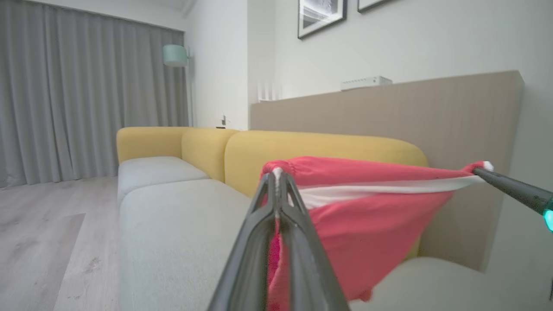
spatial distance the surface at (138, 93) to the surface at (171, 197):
263 centimetres
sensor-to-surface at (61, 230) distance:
136 centimetres
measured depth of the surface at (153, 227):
73 centimetres
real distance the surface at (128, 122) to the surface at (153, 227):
281 centimetres
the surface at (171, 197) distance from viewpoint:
102 centimetres
